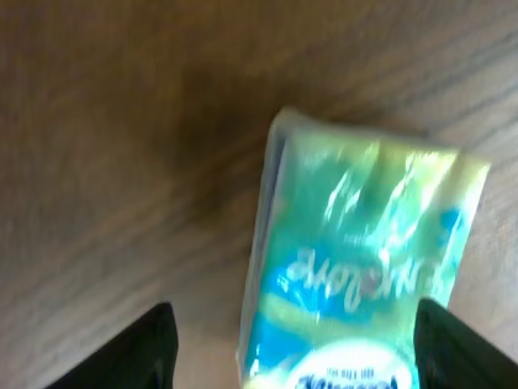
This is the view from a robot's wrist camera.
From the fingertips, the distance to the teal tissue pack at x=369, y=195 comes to 3.5 centimetres.
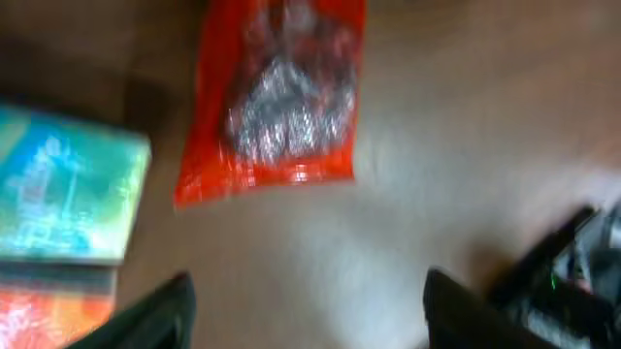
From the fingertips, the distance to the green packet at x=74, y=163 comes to 10.7 centimetres.
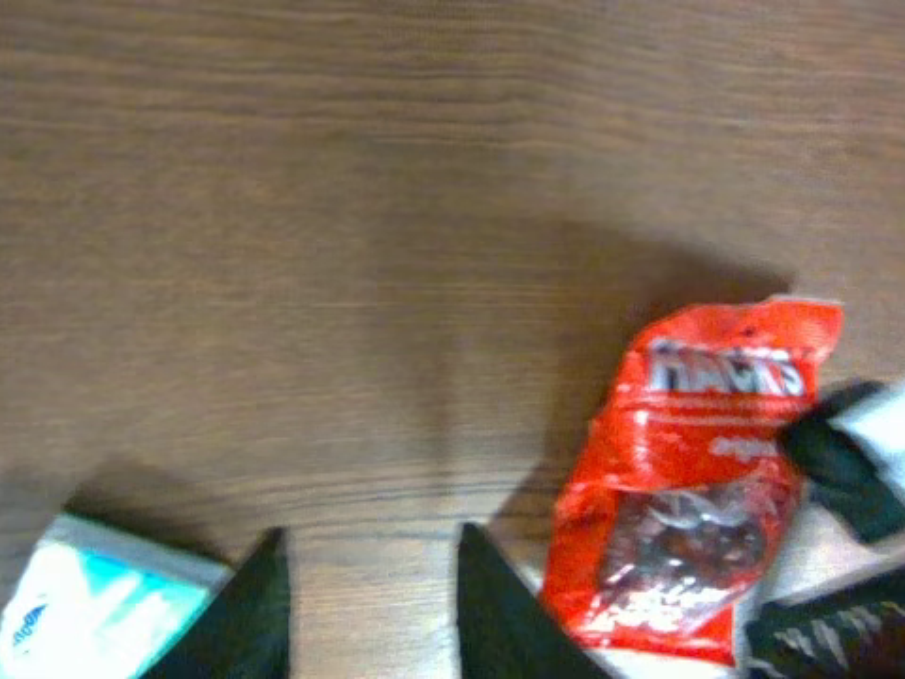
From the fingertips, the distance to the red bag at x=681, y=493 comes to 18.6 centimetres.
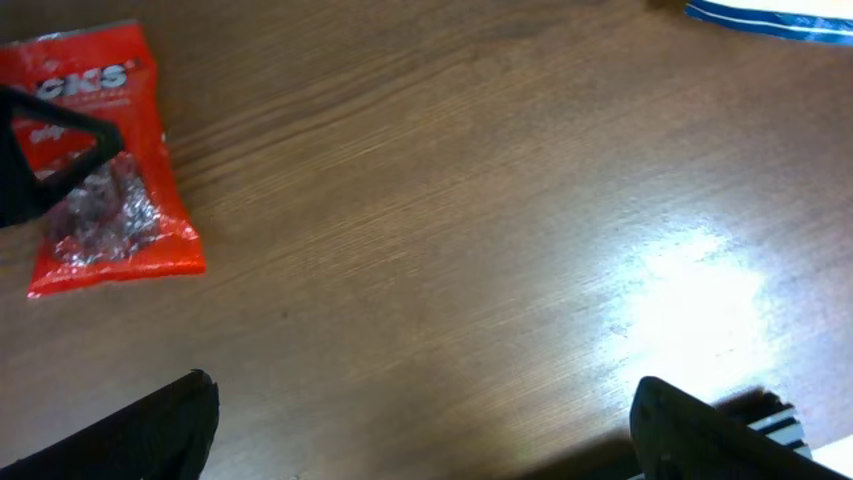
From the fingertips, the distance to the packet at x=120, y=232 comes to 27.8 centimetres.
